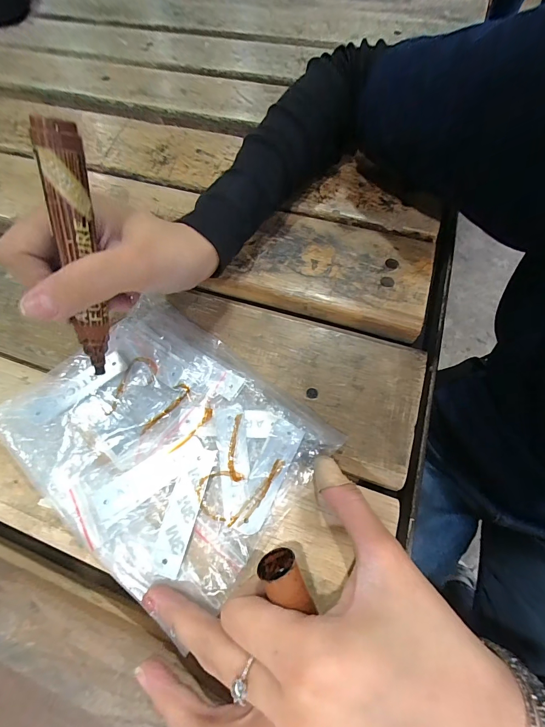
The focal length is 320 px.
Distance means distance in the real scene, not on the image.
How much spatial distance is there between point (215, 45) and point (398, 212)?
1.311 ft

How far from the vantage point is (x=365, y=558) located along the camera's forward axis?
14.9cm

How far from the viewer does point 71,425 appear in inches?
7.89

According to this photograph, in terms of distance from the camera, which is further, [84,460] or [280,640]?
[84,460]

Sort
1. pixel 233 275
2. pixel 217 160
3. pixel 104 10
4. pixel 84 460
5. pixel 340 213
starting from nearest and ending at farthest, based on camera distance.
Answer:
pixel 84 460 < pixel 233 275 < pixel 340 213 < pixel 217 160 < pixel 104 10

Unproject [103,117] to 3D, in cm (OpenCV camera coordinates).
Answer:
(-19.0, -27.7, 36.5)

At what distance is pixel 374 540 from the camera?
153mm

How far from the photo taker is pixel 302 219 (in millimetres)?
275

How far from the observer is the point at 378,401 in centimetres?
20.8

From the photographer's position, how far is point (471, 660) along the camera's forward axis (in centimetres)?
12.5

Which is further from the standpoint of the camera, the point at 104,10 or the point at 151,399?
the point at 104,10

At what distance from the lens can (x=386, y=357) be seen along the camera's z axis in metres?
0.221

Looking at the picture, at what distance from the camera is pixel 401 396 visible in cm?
20.9

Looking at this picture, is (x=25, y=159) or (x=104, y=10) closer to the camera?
(x=25, y=159)

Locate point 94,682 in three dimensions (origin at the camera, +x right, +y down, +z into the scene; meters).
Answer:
(-0.083, 0.148, 0.151)

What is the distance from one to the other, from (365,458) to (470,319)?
0.862 metres

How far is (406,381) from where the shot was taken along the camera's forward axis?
0.213 metres

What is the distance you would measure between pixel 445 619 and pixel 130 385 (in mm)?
203

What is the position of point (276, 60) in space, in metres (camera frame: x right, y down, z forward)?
(0.005, -0.389, 0.415)

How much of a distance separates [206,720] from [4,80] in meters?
0.650

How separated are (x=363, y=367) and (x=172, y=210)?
8.36 inches

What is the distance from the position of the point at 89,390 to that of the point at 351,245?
8.61 inches

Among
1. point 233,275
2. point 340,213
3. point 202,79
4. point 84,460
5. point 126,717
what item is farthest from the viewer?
point 202,79
